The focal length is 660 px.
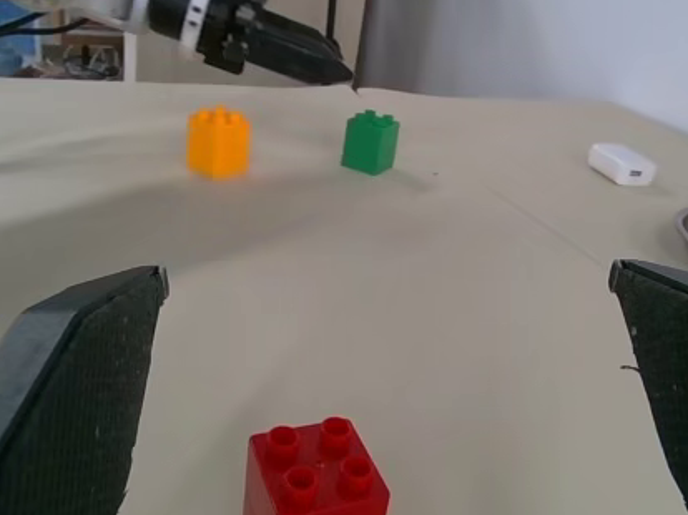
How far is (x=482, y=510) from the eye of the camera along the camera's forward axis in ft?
0.73

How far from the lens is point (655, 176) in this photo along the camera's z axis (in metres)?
0.61

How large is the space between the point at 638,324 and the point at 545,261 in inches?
12.70

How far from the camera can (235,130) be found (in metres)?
0.45

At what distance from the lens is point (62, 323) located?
75 millimetres

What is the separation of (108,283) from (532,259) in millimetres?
352

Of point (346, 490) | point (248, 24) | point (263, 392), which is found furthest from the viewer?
point (248, 24)

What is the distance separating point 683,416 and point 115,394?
71 millimetres

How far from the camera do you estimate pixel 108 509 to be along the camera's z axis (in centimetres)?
8.0

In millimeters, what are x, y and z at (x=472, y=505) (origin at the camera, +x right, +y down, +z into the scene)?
(44, 84, 223)

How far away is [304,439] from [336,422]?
0.034ft

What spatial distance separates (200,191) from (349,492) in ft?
0.96

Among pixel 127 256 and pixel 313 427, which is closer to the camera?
pixel 313 427

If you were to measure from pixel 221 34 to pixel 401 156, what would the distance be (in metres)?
0.19

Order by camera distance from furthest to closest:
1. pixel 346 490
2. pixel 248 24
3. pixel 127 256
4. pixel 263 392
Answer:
pixel 248 24 → pixel 127 256 → pixel 263 392 → pixel 346 490

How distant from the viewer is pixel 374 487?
7.11 inches

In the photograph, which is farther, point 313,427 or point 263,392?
point 263,392

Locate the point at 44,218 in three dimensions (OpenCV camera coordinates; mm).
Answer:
(-169, -22, 374)

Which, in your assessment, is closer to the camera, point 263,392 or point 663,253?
point 263,392

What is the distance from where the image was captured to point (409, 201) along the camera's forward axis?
1.539ft

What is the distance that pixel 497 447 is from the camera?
9.86 inches

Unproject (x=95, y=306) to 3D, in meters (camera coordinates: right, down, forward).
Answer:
(-0.030, 0.006, 0.080)

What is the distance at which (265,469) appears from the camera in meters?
0.18
